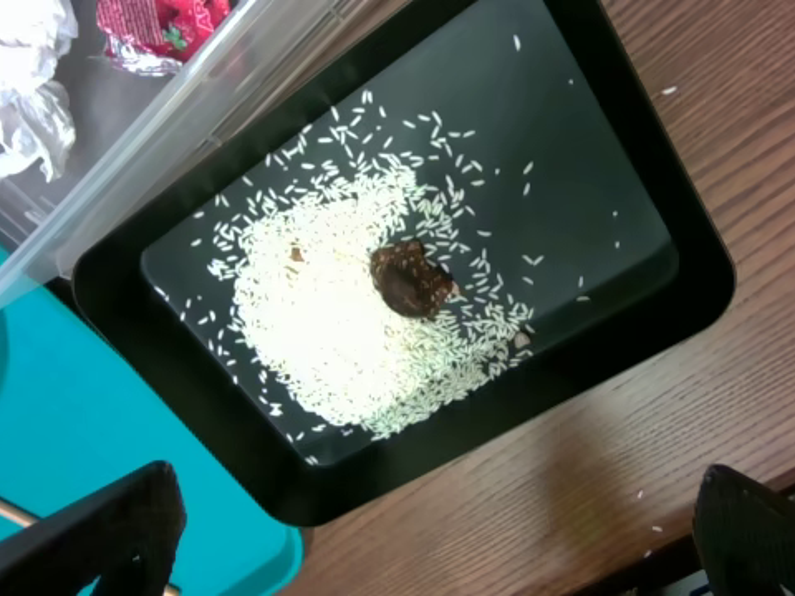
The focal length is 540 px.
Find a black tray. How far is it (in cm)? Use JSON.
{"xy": [660, 282], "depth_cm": 27.8}
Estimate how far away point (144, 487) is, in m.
0.084
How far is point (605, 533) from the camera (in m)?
0.342
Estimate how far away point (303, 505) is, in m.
0.310
